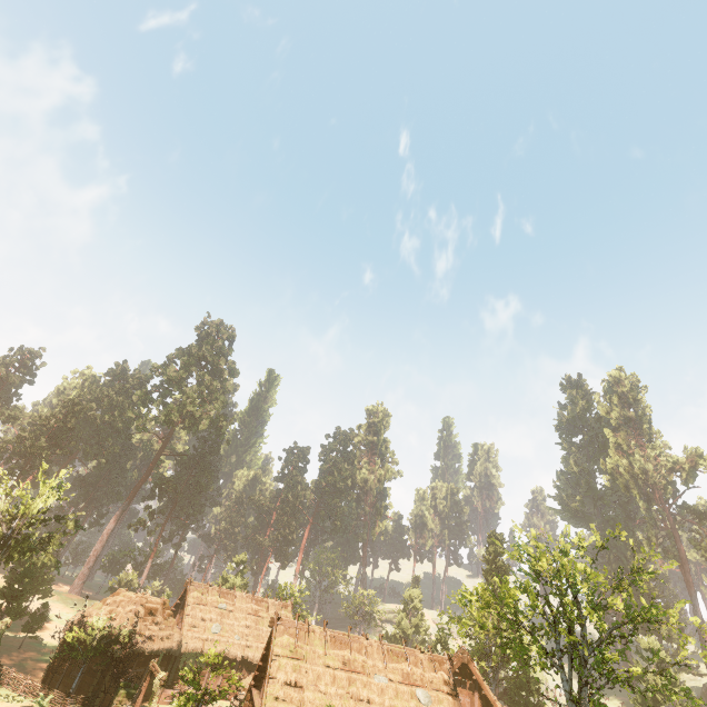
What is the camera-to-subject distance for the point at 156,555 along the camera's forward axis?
6361 cm

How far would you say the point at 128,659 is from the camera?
25121mm

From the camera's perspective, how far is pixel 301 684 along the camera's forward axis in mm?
19818

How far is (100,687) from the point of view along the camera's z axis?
25084 mm

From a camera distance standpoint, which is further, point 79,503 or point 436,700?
point 79,503

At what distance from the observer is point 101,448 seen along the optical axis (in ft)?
218

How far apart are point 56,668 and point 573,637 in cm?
3470

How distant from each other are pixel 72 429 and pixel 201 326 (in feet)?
101

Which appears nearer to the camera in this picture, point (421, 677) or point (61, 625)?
point (421, 677)

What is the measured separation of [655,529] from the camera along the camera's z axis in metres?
65.5

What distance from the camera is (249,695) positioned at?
77.2 ft

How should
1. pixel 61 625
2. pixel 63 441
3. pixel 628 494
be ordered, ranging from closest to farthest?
pixel 61 625, pixel 63 441, pixel 628 494

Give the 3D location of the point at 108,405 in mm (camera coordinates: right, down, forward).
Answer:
(-46352, 9913, 66765)

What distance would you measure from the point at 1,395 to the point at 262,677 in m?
66.9

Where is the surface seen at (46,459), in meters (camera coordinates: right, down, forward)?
(-46.37, 16.11, 53.20)

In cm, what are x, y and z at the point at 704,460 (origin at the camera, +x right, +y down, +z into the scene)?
(6382, 1973, 6510)

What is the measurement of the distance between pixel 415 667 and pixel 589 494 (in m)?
72.6

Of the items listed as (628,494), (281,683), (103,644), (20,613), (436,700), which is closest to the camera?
(281,683)

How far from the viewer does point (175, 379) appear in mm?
71656

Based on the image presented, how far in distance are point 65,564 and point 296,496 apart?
142ft

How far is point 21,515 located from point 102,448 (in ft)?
117

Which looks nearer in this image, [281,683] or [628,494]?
[281,683]

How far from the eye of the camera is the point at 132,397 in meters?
65.2
